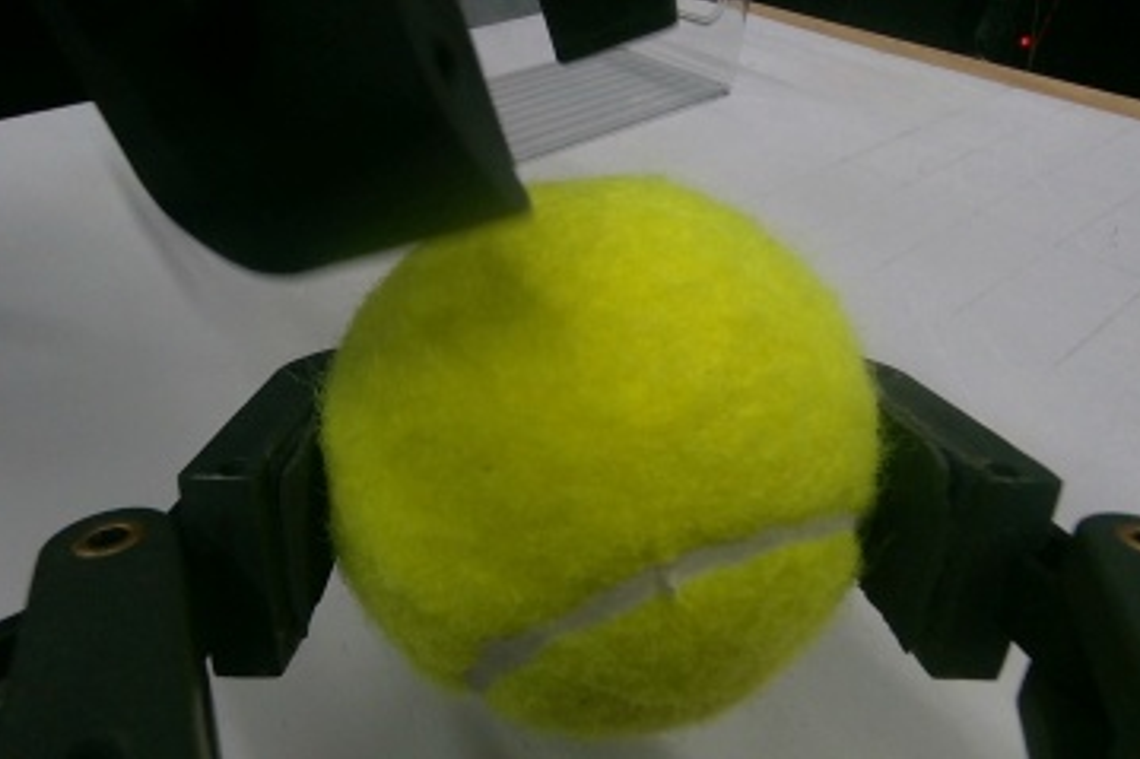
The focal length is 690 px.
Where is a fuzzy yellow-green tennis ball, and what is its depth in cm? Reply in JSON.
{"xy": [598, 404], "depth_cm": 4.9}
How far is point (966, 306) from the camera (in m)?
0.220
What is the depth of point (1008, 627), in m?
0.064
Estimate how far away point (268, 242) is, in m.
0.048
